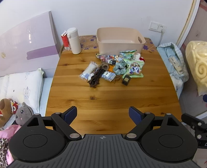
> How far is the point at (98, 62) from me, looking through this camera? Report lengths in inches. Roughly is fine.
Estimated at 22 inches.
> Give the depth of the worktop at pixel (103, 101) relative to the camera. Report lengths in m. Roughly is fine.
About 0.44 metres.
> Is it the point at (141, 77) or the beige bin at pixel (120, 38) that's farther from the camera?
The beige bin at pixel (120, 38) is further.
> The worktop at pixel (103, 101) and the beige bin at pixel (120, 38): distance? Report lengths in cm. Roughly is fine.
approx 48 centimetres
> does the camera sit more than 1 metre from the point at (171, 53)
no
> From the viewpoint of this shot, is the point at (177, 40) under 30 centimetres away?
no
